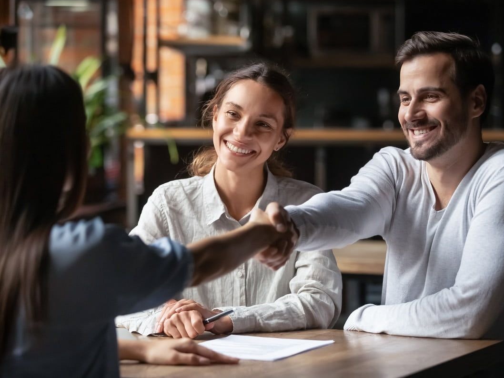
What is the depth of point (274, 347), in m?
2.017
